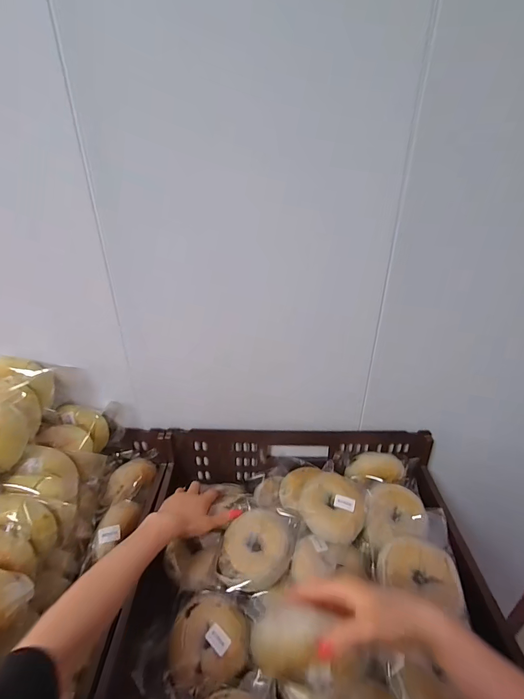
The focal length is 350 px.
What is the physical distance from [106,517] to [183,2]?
2.320ft

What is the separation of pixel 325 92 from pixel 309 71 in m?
0.037

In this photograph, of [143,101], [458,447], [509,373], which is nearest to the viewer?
[143,101]

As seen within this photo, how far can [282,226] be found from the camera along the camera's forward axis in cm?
61.7

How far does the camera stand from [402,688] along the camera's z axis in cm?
35.2

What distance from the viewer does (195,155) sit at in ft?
1.759

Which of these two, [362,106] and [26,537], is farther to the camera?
[362,106]

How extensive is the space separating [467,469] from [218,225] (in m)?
0.861

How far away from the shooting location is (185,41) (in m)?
0.462

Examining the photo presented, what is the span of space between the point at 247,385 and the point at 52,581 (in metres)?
0.393

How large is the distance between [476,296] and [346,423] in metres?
0.505

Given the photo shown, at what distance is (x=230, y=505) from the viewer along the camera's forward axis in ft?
1.916

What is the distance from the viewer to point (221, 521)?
545 millimetres

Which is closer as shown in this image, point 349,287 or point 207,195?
point 207,195

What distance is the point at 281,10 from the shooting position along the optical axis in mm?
480

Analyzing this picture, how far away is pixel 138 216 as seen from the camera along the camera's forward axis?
51.9cm

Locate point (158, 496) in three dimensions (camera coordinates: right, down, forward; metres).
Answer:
(-0.175, 0.248, 0.586)

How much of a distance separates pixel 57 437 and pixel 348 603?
1.519 ft

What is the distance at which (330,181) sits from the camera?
0.592m

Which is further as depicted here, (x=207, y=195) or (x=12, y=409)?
(x=207, y=195)

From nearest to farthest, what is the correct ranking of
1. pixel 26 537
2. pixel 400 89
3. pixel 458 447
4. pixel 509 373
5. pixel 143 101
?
pixel 26 537
pixel 143 101
pixel 400 89
pixel 509 373
pixel 458 447

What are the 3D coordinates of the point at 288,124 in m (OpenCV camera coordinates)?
(0.042, -0.360, 0.558)

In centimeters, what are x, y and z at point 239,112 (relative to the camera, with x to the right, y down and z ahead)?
(-3.4, -36.5, 53.6)
